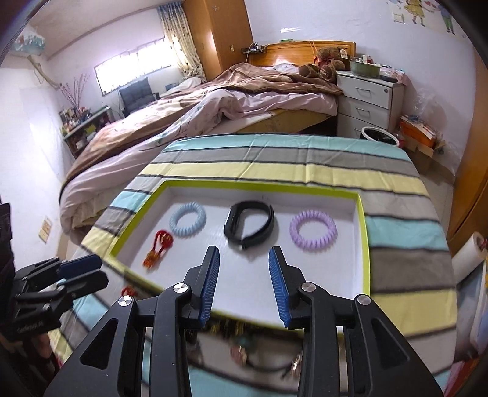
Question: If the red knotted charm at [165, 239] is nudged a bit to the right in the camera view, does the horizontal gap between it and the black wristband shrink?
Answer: yes

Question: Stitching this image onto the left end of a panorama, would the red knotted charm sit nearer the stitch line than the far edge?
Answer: no

